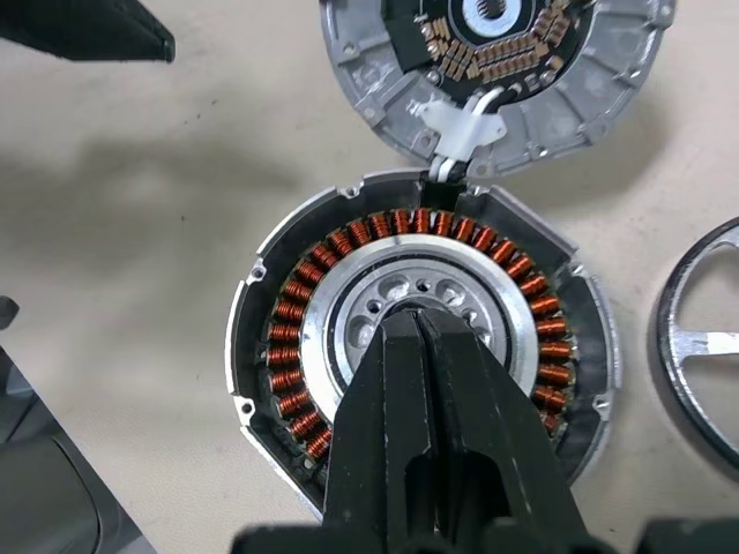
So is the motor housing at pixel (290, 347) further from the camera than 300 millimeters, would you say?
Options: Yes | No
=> No
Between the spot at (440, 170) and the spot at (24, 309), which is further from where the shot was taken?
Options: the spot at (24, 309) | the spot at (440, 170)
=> the spot at (24, 309)
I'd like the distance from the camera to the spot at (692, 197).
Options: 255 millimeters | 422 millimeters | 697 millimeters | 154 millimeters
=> 154 millimeters
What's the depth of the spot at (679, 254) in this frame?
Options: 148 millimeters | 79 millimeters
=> 148 millimeters
